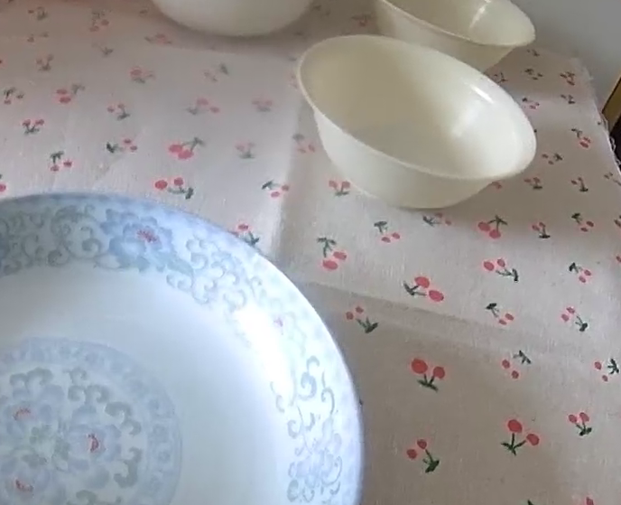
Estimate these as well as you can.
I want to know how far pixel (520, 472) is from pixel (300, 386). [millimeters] Looks like 95 mm.
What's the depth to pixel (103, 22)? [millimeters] Roughly 387 mm.
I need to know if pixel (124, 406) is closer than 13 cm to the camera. No.
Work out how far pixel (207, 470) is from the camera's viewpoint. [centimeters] Depth: 19 cm.
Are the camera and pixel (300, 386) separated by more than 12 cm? Yes.
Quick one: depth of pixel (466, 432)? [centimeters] Close to 24 cm.
